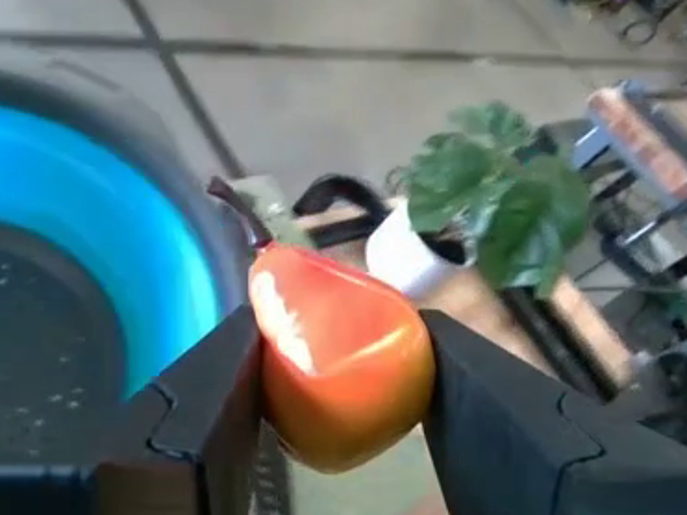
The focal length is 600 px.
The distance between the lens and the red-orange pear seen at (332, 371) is 0.08 metres.
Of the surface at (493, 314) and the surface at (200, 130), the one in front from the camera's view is the surface at (493, 314).
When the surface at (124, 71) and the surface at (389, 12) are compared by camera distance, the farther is the surface at (389, 12).
